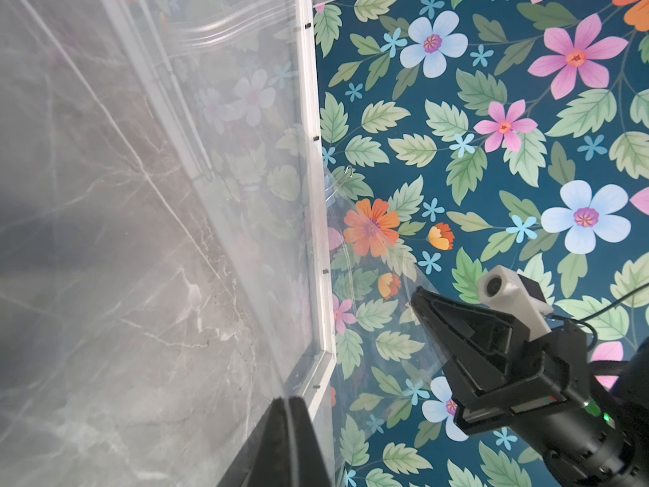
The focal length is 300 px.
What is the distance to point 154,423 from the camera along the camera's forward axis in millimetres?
126

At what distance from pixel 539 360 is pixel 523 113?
355mm

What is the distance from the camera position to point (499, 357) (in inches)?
8.99

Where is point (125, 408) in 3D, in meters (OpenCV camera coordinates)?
(-0.081, 0.063, 0.112)

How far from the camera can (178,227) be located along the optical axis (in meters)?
0.148

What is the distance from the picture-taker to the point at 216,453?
16.9 centimetres

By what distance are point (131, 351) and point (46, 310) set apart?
0.127 feet

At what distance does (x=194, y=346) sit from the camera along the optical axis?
0.509ft

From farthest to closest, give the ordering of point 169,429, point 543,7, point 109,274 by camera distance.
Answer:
point 543,7, point 169,429, point 109,274

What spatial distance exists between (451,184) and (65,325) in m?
0.472

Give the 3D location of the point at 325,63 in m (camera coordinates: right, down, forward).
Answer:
(-0.001, -0.281, 0.500)

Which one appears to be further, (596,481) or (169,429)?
(596,481)

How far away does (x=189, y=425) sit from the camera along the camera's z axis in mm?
148

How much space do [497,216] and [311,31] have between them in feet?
1.106

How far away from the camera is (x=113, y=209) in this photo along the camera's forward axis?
0.365 feet

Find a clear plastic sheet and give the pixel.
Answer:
(250, 183)

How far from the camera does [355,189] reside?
49.5 cm

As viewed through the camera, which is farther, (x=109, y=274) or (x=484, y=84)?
(x=484, y=84)
